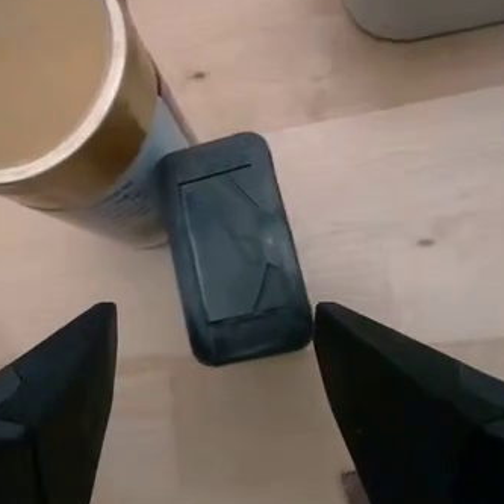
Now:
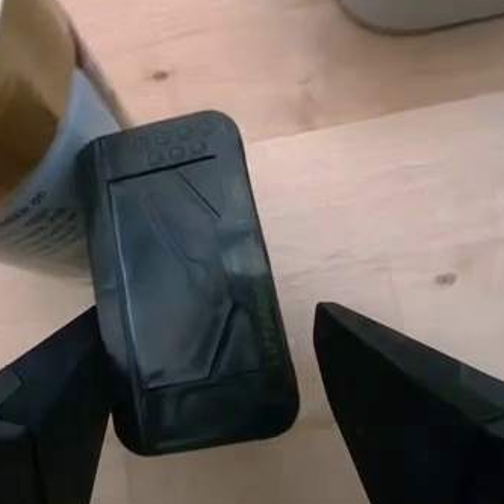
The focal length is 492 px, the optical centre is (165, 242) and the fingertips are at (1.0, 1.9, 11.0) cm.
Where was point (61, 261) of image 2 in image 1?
[130, 229]
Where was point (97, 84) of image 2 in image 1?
[171, 107]
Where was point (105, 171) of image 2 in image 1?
[176, 177]
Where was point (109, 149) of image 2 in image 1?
[179, 162]
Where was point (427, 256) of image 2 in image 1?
[412, 224]
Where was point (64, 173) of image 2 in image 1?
[144, 168]
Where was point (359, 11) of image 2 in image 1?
[365, 23]
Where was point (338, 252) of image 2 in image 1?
[340, 220]
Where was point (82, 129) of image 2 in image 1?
[161, 141]
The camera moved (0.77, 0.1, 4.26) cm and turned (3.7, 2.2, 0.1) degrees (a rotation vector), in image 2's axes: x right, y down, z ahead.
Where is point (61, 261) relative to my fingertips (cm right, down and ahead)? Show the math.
In image 1: (130, 229)
Lens distortion: small
Corrected for the turn = (130, 229) rotated by (-3.7, -2.2, -0.1) degrees = (111, 261)
Shift in x = 111 - 61 = 50 px
Pixels from centre = 111 - 165 = -54 px
Depth = (focal length * move right - pixels from centre * move ahead) / shift = (492 * 0.77 - (-54) * 4.26) / 50 = (378.84 - (-230.04)) / 50 = 608.88 / 50 = 12.2 cm
Right of the camera = (x - centre x) * depth / focal length = (61 - 165) * 12.2 / 492 = -2.6 cm
Down from the camera = (y - centre y) * depth / focal length = (261 - 242) * 12.2 / 492 = 0.5 cm
Offset = (right, down, depth) - fingertips = (-2.6, 0.5, 12.2) - (1.0, 1.9, 11.0) = (-3.6, -1.4, 1.2) cm
Is that point where the fingertips would close? no
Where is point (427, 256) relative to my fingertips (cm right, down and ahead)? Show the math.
In image 1: (412, 224)
Lens distortion: small
Corrected for the turn = (412, 224) rotated by (-3.7, -2.2, -0.1) degrees = (389, 255)
Shift in x = 389 - 427 = -38 px
Pixels from centre = 389 - 165 = 224 px
Depth = (focal length * move right - pixels from centre * move ahead) / shift = (492 * 0.77 - 224 * 4.26) / (-38) = (378.84 - 954.24) / (-38) = -575.4 / (-38) = 15.1 cm
Right of the camera = (x - centre x) * depth / focal length = (427 - 165) * 15.1 / 492 = 8.0 cm
Down from the camera = (y - centre y) * depth / focal length = (256 - 242) * 15.1 / 492 = 0.4 cm
Offset = (right, down, depth) - fingertips = (8.0, 0.4, 15.1) - (1.0, 1.9, 11.0) = (7.0, -1.5, 4.1) cm
Is that point where the fingertips would close? no
